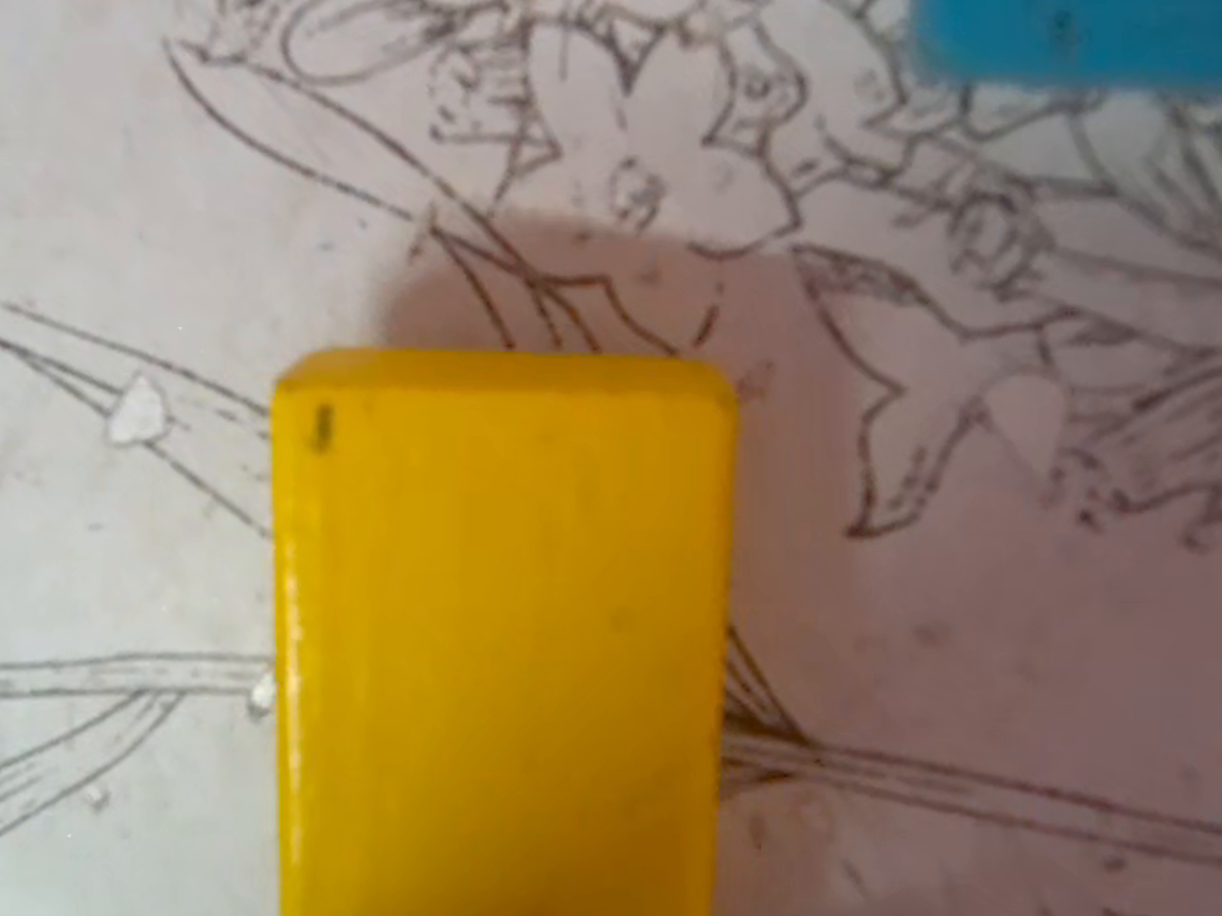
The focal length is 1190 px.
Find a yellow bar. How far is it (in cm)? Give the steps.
Position in the image: (498, 498)
Endpoints: (282, 914), (707, 914)
Span in the image = 707 - 282 = 425 px
Real span ~ 2.9 cm
Depth = focal length * real span / span in the image = 1190 * 2.9 / 425 = 8.1 cm
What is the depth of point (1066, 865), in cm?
8.7
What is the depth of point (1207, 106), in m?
0.077
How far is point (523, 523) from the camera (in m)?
0.075
